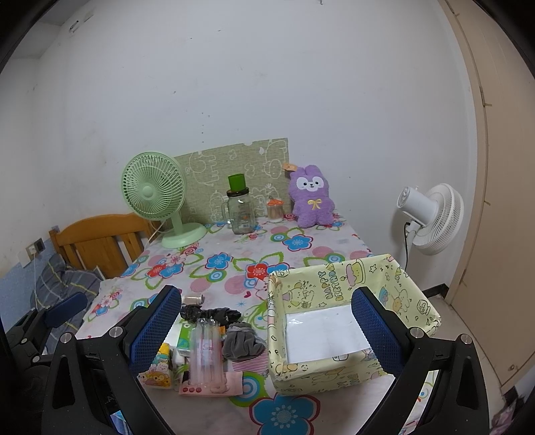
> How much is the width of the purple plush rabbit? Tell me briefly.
About 0.119 meters, judging by the image.
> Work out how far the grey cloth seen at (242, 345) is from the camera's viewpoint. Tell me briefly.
The grey cloth seen at (242, 345) sits about 0.251 meters away.
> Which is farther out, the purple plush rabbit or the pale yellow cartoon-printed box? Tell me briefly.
I think the purple plush rabbit.
